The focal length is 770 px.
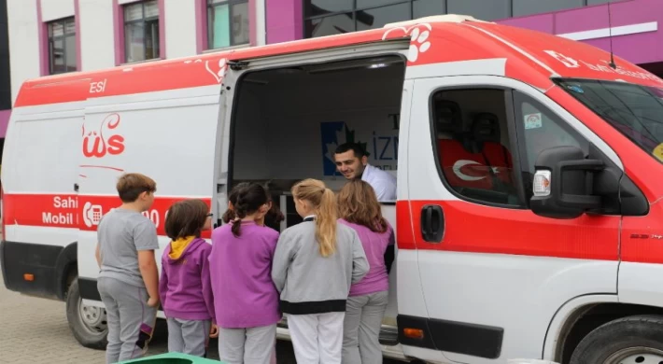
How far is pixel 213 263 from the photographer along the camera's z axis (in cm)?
467

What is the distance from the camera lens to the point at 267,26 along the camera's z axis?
17.1 metres

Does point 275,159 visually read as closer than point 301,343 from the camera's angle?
No

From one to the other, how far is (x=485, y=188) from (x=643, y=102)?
1.08 metres

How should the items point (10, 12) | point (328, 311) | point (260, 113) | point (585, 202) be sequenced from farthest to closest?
point (10, 12) > point (260, 113) > point (328, 311) > point (585, 202)

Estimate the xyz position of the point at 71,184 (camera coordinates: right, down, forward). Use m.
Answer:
(-2.43, 0.02, 7.15)

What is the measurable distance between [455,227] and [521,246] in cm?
44

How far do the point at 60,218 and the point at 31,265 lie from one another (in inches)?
24.2

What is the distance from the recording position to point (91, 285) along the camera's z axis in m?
6.79

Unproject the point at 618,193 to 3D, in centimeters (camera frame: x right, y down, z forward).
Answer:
(148, 6, 396)

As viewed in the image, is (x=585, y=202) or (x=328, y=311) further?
(x=328, y=311)

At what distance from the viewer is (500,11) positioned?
44.5 feet

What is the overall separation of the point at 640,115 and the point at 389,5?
451 inches

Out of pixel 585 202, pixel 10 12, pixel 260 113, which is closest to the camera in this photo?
pixel 585 202

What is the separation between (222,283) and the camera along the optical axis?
4.61 metres

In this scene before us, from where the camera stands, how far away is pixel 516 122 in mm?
4449

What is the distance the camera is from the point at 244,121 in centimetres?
839

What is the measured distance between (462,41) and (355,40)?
81 centimetres

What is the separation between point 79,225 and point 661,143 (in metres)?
4.95

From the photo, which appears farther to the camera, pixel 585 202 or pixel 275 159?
pixel 275 159

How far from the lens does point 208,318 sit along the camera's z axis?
4992 millimetres

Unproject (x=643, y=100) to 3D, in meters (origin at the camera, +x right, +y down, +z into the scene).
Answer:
(1.89, -0.49, 4.62)

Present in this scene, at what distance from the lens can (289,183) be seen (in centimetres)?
870
